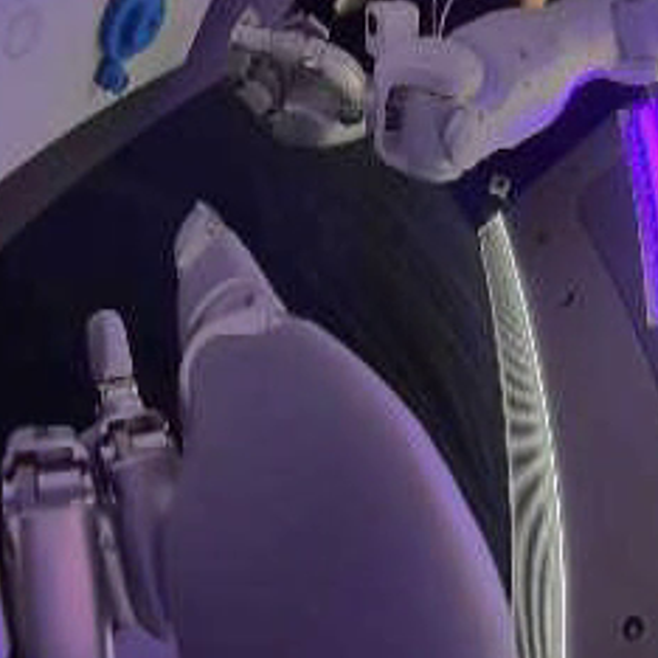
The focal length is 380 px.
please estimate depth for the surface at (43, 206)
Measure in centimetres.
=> approx. 27 cm
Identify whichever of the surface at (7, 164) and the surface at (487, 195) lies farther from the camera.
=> the surface at (487, 195)
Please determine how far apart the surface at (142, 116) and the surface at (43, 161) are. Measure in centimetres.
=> approx. 16 cm
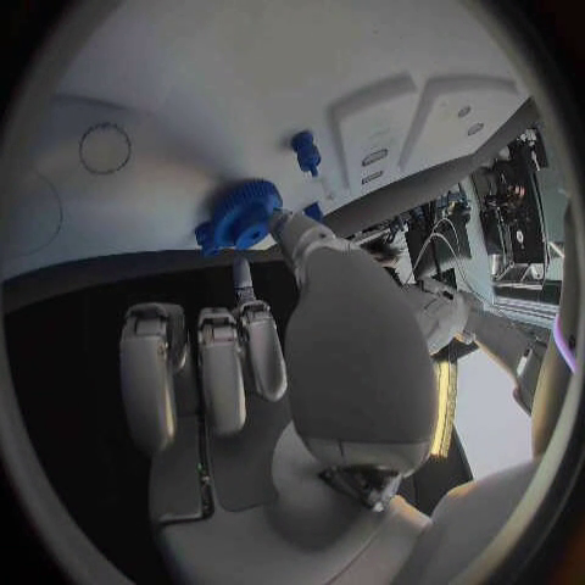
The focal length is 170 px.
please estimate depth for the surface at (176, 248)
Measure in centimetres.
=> approx. 14 cm
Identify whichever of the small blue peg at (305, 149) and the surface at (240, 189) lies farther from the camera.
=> the surface at (240, 189)
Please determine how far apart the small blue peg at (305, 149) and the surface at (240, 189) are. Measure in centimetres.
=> approx. 5 cm
